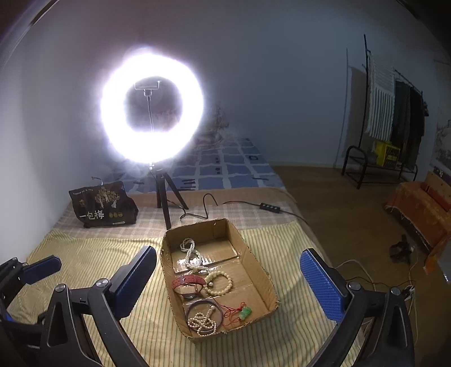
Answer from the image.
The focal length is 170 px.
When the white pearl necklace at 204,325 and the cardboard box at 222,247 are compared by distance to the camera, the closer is the white pearl necklace.
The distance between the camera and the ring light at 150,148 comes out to 16.5 inches.
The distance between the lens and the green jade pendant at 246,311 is 10.8 inches.
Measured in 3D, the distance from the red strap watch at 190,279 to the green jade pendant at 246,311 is 4.8 inches.
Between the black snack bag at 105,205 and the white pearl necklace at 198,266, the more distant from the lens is the black snack bag.
